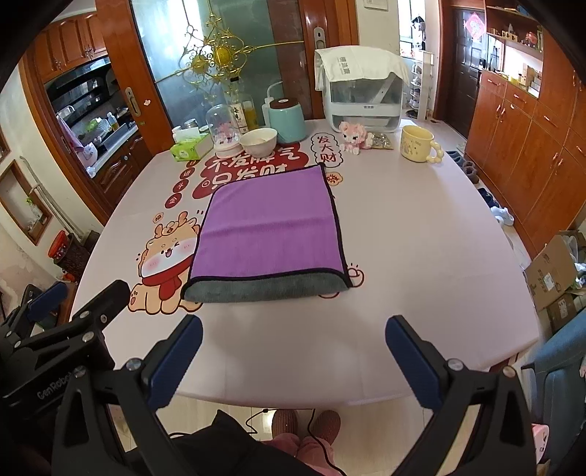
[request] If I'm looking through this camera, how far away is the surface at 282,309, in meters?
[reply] It's roughly 0.344 m from the lens.
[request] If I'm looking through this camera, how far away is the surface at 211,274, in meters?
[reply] It's roughly 0.392 m from the lens.
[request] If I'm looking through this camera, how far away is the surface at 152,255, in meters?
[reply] It's roughly 0.450 m from the lens.
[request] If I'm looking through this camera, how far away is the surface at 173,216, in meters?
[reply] It's roughly 0.518 m from the lens.
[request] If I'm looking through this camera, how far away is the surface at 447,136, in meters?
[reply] It's roughly 2.069 m from the lens.
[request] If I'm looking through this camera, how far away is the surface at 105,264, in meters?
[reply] It's roughly 0.464 m from the lens.
